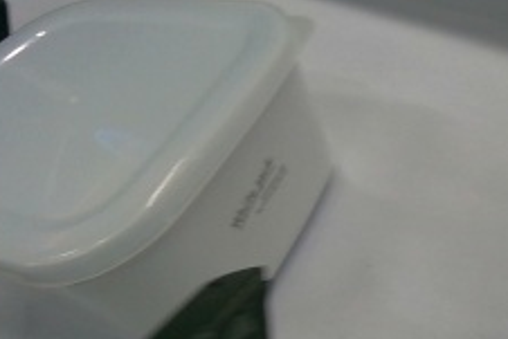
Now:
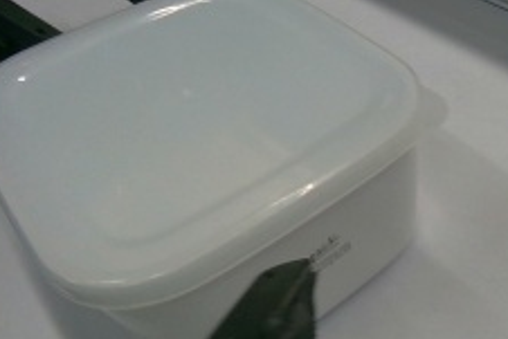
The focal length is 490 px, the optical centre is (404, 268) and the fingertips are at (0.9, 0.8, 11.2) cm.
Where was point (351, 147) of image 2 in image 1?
[239, 90]
